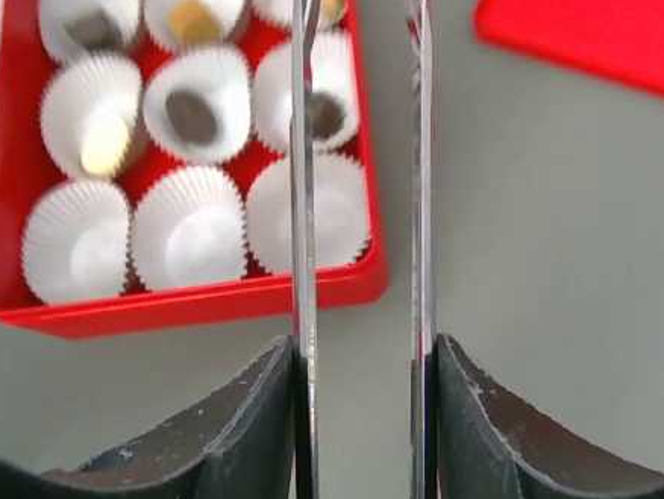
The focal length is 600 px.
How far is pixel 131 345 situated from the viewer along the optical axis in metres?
0.348

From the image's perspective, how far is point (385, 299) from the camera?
329 millimetres

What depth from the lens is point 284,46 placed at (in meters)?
0.359

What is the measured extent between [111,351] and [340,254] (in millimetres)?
143

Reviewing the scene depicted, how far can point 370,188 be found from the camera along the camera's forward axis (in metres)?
0.291

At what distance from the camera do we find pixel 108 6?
1.340ft

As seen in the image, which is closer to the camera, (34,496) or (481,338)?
(34,496)

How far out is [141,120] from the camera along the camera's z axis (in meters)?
0.364

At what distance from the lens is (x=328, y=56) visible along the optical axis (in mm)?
363

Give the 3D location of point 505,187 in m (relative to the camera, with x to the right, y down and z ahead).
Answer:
(0.100, -0.036, 0.337)

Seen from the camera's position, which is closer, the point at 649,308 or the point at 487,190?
the point at 649,308

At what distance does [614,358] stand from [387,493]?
0.451 ft

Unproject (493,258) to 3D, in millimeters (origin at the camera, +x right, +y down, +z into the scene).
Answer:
(90, 5, 326)

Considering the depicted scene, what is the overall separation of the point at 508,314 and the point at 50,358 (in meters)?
0.262

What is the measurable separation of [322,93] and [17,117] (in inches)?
6.80

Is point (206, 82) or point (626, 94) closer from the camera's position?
point (626, 94)

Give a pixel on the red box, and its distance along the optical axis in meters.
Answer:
(184, 305), 0.299 meters

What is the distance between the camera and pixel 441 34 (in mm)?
375
